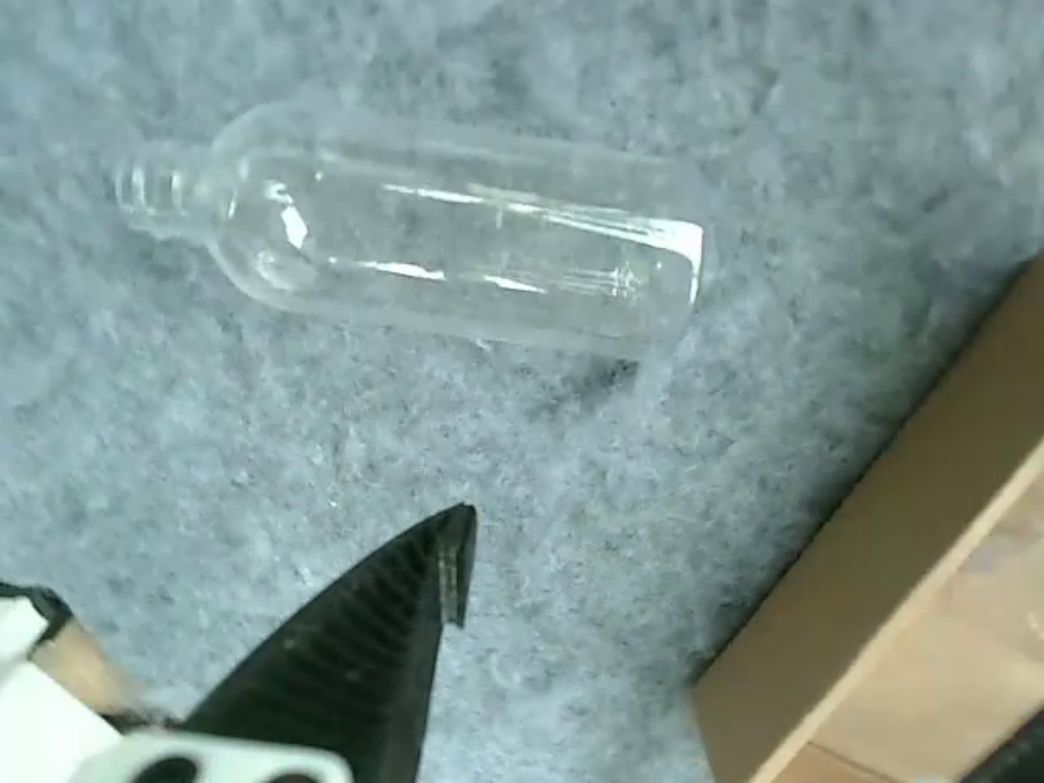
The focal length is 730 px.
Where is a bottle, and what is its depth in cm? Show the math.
Pixel: (457, 243)
Opposite edges: (111, 176), (704, 270)
Span in pixels = √((704 - 111)² + (270 - 176)²) = 600 px
Physical span ≈ 13.7 cm
Depth = focal length · physical span / span in pixels = 730 · 13.7 / 600 = 16.7 cm
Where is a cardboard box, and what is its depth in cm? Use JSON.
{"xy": [912, 571], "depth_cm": 16.8}
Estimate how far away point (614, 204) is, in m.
0.173
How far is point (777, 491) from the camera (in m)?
0.202
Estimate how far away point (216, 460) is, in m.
0.188
